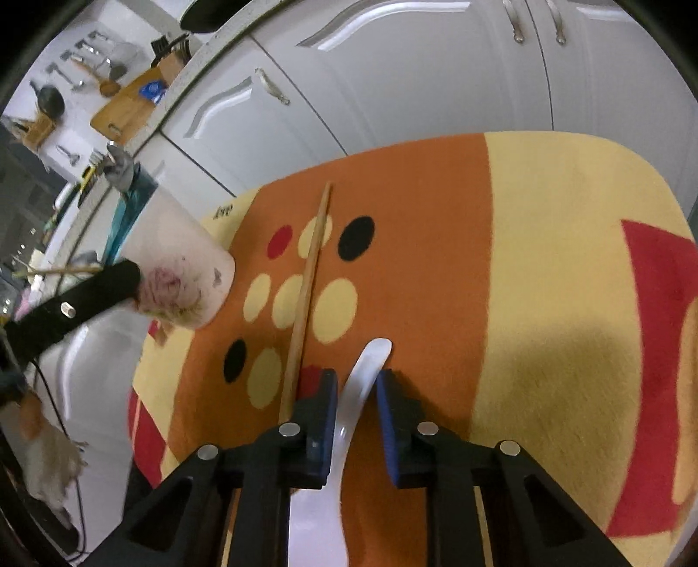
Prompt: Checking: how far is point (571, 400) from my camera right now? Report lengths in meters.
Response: Around 0.079 m.

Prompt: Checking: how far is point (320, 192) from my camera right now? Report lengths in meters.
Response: Around 0.225 m.

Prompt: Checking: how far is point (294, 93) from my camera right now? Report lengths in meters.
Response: Around 0.396 m.

